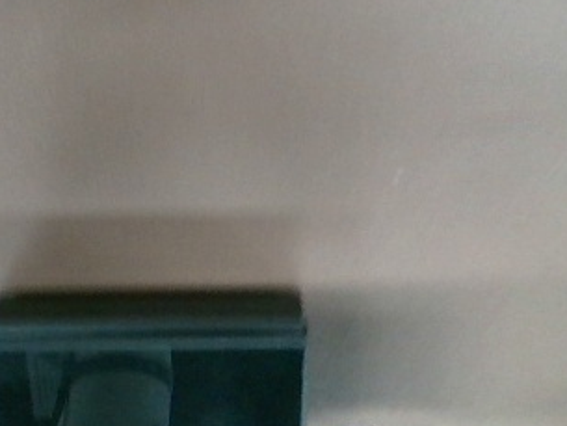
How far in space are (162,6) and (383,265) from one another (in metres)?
0.071

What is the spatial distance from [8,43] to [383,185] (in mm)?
79

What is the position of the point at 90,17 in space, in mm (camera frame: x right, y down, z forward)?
(-36, -36, 129)

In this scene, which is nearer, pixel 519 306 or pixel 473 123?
pixel 473 123

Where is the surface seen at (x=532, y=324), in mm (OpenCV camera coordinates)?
(54, 24, 167)

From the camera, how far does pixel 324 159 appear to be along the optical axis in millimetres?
145

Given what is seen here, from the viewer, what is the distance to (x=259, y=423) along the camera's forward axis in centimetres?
16.2

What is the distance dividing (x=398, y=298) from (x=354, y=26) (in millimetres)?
61

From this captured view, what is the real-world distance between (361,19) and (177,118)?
0.039 meters

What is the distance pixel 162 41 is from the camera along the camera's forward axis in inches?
5.19

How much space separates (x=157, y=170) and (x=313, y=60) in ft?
0.124

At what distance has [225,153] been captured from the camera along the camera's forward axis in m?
0.143

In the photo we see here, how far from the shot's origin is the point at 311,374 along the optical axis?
0.171 metres

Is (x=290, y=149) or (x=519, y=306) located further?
(x=519, y=306)

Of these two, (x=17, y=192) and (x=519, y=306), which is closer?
(x=17, y=192)

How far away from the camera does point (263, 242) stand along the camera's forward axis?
0.504 feet

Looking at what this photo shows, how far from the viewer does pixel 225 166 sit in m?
0.145

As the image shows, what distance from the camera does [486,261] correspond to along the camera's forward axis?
0.522 ft

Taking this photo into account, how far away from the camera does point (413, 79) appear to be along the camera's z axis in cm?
13.9

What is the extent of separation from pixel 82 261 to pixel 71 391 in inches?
1.14

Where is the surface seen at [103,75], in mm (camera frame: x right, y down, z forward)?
(-35, -26, 134)
